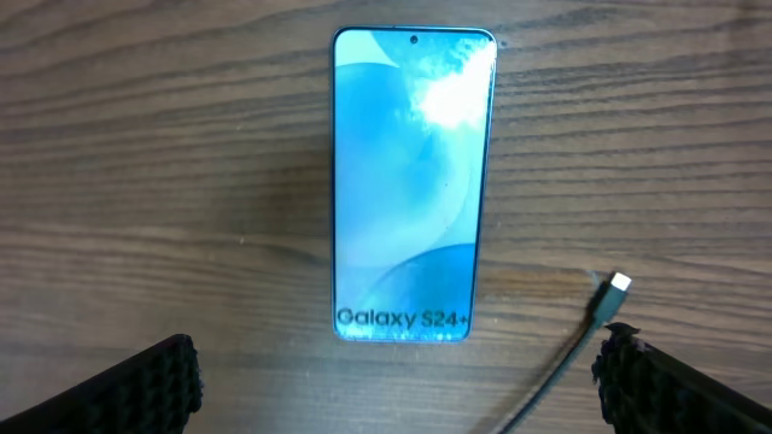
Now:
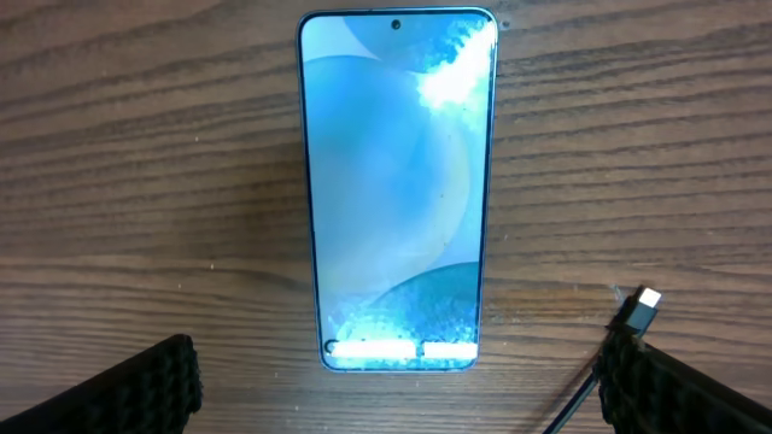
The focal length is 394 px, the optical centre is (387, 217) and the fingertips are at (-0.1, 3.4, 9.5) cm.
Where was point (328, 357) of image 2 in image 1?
[340, 326]
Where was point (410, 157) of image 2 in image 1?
[420, 151]
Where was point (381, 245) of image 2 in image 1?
[392, 226]
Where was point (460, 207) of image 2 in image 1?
[460, 196]
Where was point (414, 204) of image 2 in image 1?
[420, 191]
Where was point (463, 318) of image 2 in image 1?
[460, 295]
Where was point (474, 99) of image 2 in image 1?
[475, 104]
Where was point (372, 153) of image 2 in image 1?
[389, 147]
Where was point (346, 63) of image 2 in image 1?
[371, 69]
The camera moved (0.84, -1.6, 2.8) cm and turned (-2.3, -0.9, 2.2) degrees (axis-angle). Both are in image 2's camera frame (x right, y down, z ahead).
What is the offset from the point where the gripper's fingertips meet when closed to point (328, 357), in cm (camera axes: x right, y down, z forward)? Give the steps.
In image 1: (340, 326)
Lens distortion: small
Corrected for the turn = (340, 326) rotated by (2.3, 0.9, -2.2) degrees = (351, 311)
Parallax in y = 311 - 357 = -46 px
Pixels from centre = 311 - 217 = 94 px
Depth = (focal length * move down - pixels from centre * move ahead) / parallax = (394 * (-1.6) - 94 * 2.8) / (-46) = (-630.4 - 263.2) / (-46) = -893.6 / (-46) = 19.4 cm
Right of the camera = (x - centre x) * depth / focal length = (328 - 387) * 19.4 / 394 = -2.9 cm
Down from the camera = (y - centre y) * depth / focal length = (357 - 217) * 19.4 / 394 = 6.9 cm
Offset = (right, down, depth) - fingertips = (-2.9, 6.9, 19.4) - (-0.1, 3.4, 9.5) = (-2.8, 3.5, 9.9) cm
Would closing now pinch that exact spot? no
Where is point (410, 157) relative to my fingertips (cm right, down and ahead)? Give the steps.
In image 1: (420, 151)
Lens distortion: small
Corrected for the turn = (420, 151) rotated by (2.3, 0.9, -2.2) degrees = (424, 133)
Parallax in y = 133 - 157 = -24 px
Pixels from centre = 133 - 217 = -84 px
Depth = (focal length * move down - pixels from centre * move ahead) / parallax = (394 * (-1.6) - (-84) * 2.8) / (-24) = (-630.4 - (-235.2)) / (-24) = -395.2 / (-24) = 16.5 cm
Right of the camera = (x - centre x) * depth / focal length = (410 - 387) * 16.5 / 394 = 1.0 cm
Down from the camera = (y - centre y) * depth / focal length = (157 - 217) * 16.5 / 394 = -2.5 cm
Offset = (right, down, depth) - fingertips = (1.0, -2.5, 16.5) - (-0.1, 3.4, 9.5) = (1.1, -5.9, 7.0) cm
Would closing now pinch that exact spot? no
